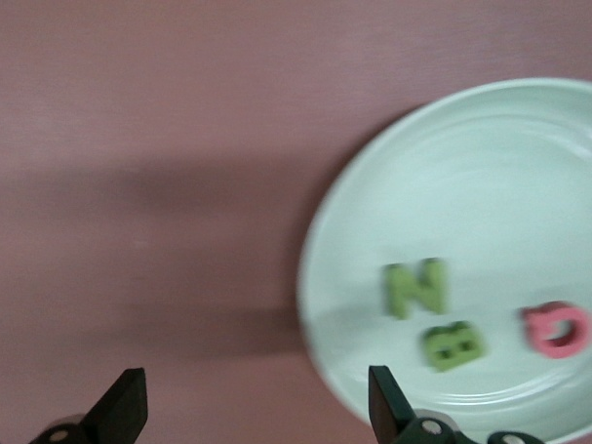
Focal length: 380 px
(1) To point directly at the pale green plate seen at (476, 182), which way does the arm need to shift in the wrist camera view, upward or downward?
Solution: up
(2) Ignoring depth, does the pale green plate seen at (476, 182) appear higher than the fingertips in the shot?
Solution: yes
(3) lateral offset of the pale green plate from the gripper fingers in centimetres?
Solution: 11.2 to the right
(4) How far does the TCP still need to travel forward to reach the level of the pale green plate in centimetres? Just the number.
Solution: 4.0
